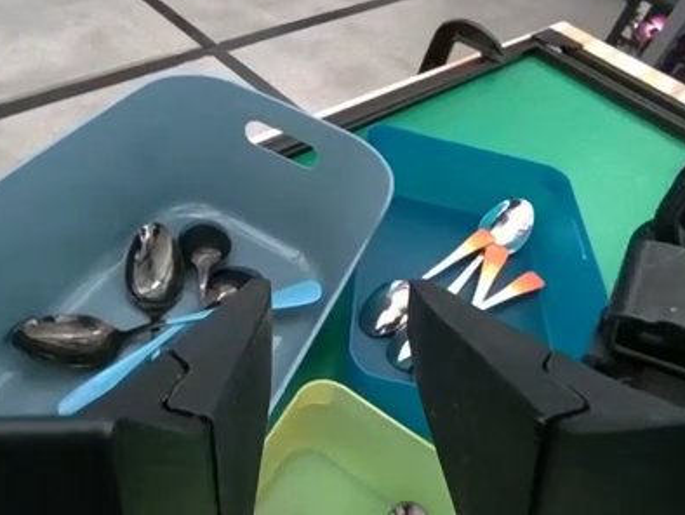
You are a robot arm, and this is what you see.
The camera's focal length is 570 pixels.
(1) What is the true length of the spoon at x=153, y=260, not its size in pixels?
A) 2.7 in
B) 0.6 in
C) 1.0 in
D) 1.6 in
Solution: A
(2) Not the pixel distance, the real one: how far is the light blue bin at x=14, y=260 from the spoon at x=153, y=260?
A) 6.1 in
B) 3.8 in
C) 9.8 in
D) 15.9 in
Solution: B
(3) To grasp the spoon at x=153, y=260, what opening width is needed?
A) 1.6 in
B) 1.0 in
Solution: A
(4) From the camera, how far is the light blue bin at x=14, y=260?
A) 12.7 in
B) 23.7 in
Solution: A
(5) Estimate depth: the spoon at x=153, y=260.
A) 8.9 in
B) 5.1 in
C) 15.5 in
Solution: C
